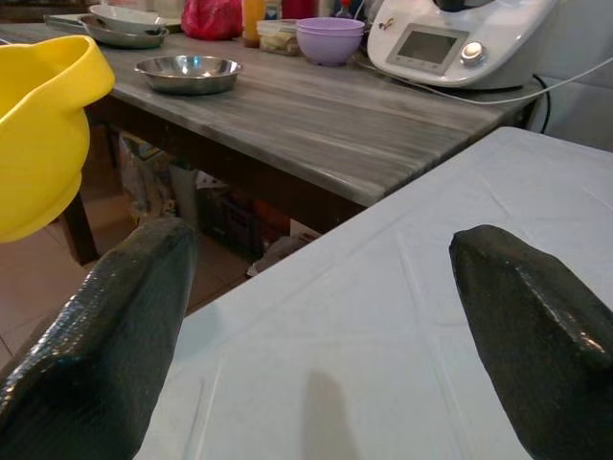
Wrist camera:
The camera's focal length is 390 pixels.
(1) Looking at this photo, would you say the spot at pixel [244, 164] is nearer to the camera than the spot at pixel [519, 350]?
A) Yes
B) No
Solution: B
(2) Looking at this photo, would you say the spot at pixel [233, 378] is nearer to the camera than the spot at pixel [5, 200]?
A) No
B) Yes
Solution: A
(3) Looking at this photo, would you say the spot at pixel [533, 34] is nearer to the camera than the spot at pixel [524, 356]?
A) Yes
B) No
Solution: B
(4) Please tell me the depth of the spot at pixel [314, 432] as seen from the camera.
A) 13.0 in
B) 26.9 in
C) 6.3 in
D) 55.8 in
Solution: C
(5) I'd like to know the distance between the spot at pixel [519, 350] and the spot at pixel [5, 200].
A) 3.6 in
B) 7.0 in
Solution: B
